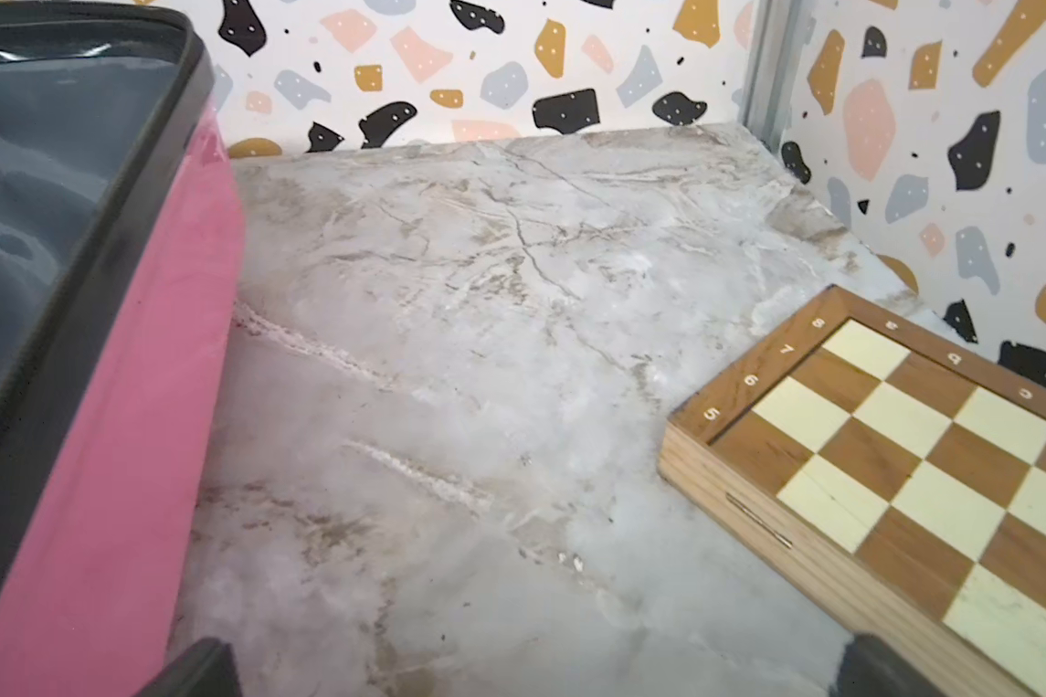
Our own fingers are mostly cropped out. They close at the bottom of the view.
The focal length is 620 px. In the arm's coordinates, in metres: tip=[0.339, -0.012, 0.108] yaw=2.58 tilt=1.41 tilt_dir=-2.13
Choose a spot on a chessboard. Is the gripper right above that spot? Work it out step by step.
Chessboard: at (1004, 524)
Spot straight below the gripper: below the image
Offset right in the image ~ 0.142 m
Offset up in the image ~ 0.074 m
Image right, in the arm's axes = (cos(yaw), sin(yaw)) = (cos(2.58), sin(2.58)) = (-0.846, 0.533)
Image up, in the arm's axes = (-sin(yaw), cos(yaw)) = (-0.533, -0.846)
Move = offset right * image right + offset up * image up = 0.142 * (-0.846, 0.533) + 0.074 * (-0.533, -0.846) = (-0.160, 0.013) m
Goal = tip + move = (0.339, -0.012) + (-0.160, 0.013) = (0.179, 0.001) m
Length of the move = sqrt((-0.160)**2 + 0.013**2) = 0.161 m
Lined up (within 0.02 m)? 0.161 >= 0.02, so no
